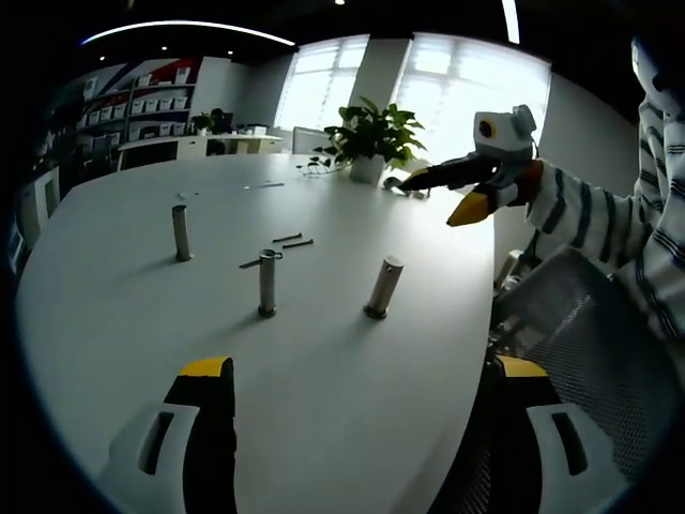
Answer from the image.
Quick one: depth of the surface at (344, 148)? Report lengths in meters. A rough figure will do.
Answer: 0.79 m
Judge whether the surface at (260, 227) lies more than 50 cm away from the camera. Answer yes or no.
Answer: no
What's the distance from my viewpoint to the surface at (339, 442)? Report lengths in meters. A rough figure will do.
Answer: 0.12 m
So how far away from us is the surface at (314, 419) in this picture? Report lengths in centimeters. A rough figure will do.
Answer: 13 cm
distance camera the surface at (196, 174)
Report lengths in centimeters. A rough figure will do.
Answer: 53 cm
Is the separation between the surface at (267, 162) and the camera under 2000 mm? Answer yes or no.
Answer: yes
